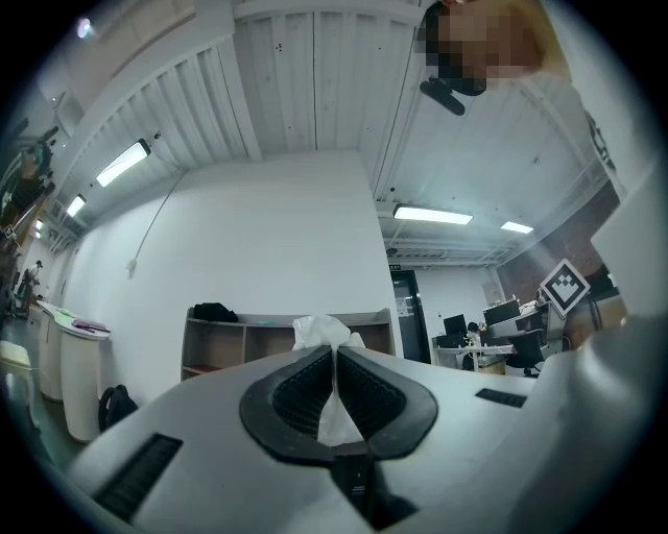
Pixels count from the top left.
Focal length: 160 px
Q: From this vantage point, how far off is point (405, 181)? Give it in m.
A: 1.70 meters
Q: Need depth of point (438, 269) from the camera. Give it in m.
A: 3.63 meters
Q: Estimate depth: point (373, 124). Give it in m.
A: 1.13 meters
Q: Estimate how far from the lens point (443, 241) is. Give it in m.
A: 2.66 meters
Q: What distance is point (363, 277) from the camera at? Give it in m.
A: 0.79 meters
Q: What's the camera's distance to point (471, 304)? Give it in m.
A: 3.23 meters
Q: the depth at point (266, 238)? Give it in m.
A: 0.86 meters
